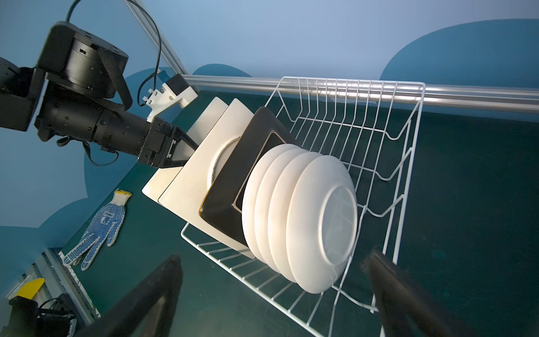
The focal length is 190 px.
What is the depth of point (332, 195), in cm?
27.8
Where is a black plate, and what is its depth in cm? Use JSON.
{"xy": [266, 134], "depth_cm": 32.1}
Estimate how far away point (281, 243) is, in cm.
25.0
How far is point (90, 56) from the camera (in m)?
0.223
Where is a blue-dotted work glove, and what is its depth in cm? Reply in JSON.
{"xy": [104, 227], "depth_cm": 57.0}
